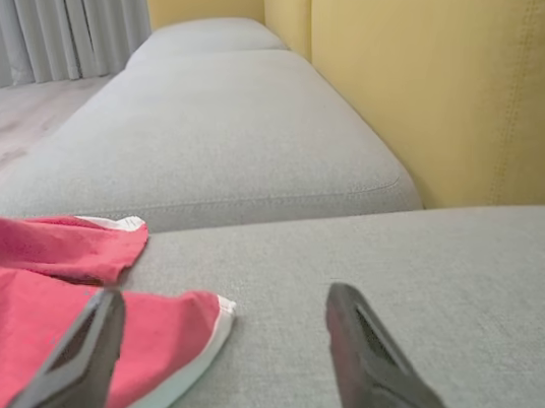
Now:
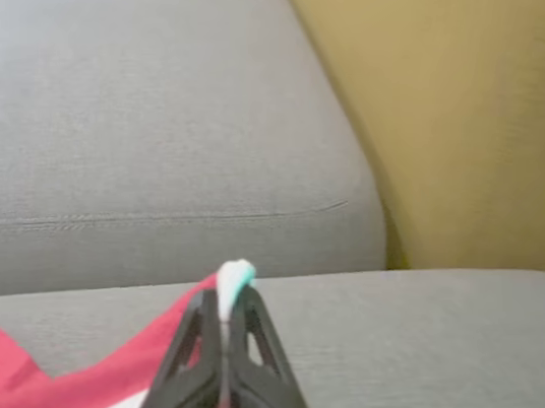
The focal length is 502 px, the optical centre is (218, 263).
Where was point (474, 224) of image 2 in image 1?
[494, 192]
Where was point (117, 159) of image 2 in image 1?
[215, 166]
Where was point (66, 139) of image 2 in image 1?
[177, 158]
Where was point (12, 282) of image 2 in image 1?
hidden
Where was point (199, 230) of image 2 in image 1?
[278, 208]
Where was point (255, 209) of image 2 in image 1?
[320, 193]
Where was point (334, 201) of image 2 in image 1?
[380, 186]
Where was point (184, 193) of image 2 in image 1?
[266, 183]
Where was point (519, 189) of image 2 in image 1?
[522, 155]
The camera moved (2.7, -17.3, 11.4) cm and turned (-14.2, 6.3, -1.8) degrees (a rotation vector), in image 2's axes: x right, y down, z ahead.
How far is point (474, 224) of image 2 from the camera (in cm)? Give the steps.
In image 1: (494, 192)
Lens distortion: small
Without the rotation = (494, 192) rotated by (14.2, -6.3, 1.8) degrees = (445, 74)
Shift in y = 74 - 224 = -150 px
Pixels from centre = 74 - 263 = -189 px
Depth = (focal length × move down - pixels from centre × move ahead) / shift = (502 × (-17.3) - (-189) × 11.4) / (-150) = (-8684.6 - (-2154.6)) / (-150) = -6530 / (-150) = 43.5 cm
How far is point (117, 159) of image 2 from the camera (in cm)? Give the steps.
In image 1: (215, 166)
Lens distortion: small
Without the rotation = (215, 166) rotated by (14.2, -6.3, 1.8) degrees = (162, 25)
Shift in y = 25 - 159 = -134 px
Pixels from centre = 25 - 263 = -238 px
Depth = (focal length × move down - pixels from centre × move ahead) / shift = (502 × (-17.3) - (-238) × 11.4) / (-134) = (-8684.6 - (-2713.2)) / (-134) = -5971.4 / (-134) = 44.6 cm
